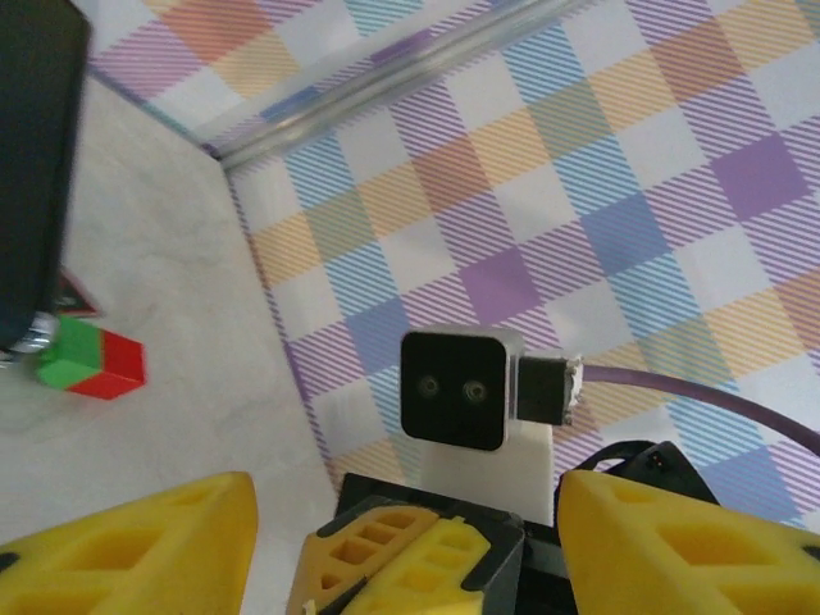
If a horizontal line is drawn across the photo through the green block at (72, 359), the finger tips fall below it.
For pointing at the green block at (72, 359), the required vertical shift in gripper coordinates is down.
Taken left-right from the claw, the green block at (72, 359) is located 19.5cm to the left.
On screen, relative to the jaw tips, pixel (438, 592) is lower.
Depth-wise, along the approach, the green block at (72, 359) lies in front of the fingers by 18.3cm.
